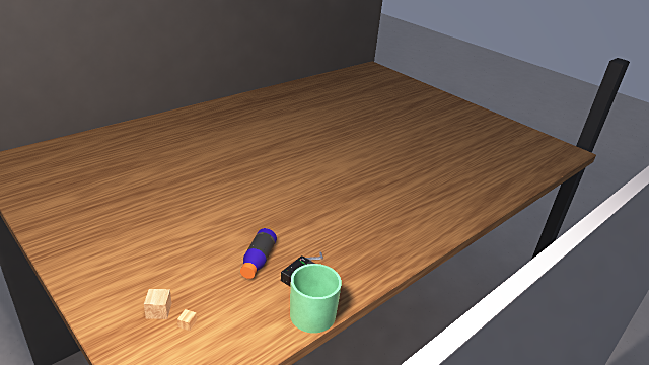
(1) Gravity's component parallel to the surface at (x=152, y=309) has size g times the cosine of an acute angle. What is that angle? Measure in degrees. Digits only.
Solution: 1
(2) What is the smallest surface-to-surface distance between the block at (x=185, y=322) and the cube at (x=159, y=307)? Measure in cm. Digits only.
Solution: 3
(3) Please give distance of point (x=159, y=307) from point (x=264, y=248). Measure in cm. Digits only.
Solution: 24
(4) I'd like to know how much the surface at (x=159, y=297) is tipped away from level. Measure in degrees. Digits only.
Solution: 0
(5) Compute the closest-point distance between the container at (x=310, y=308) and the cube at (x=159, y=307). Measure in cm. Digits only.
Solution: 22
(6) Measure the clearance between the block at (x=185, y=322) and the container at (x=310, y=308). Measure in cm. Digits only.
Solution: 17
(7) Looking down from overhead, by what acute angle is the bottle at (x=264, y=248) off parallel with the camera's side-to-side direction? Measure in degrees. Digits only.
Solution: 77
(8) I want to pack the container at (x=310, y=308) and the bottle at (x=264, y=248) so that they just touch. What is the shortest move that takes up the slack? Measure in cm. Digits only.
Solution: 10
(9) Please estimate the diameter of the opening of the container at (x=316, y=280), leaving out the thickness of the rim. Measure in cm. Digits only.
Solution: 8
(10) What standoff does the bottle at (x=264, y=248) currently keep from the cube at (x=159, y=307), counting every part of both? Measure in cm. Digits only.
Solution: 14
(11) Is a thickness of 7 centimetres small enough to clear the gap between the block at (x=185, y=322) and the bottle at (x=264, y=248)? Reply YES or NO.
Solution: YES
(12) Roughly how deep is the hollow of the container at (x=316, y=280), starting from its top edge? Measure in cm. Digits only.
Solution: 9
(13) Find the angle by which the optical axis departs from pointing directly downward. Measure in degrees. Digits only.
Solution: 58
